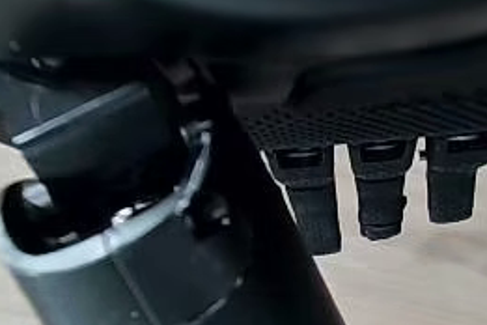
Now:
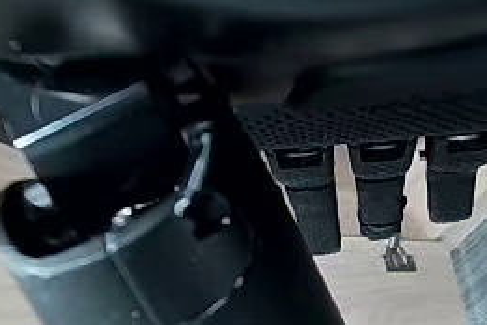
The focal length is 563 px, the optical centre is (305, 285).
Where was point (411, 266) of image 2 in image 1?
out of view
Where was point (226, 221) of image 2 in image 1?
on the gripper
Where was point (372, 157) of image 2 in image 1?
on the gripper
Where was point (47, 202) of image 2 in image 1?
on the gripper
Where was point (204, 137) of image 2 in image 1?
on the gripper
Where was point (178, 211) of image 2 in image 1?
on the gripper
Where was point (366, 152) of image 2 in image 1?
on the gripper
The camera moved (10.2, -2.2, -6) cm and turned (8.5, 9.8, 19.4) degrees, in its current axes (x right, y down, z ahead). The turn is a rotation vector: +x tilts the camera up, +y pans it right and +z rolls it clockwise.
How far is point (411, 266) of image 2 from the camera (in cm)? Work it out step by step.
In image 1: out of view, so can't triangulate
Depth by eye ≈ 62.1 cm
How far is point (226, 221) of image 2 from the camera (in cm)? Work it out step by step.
In image 1: it moves with the camera, so can't triangulate
Depth by eye ≈ 5.8 cm
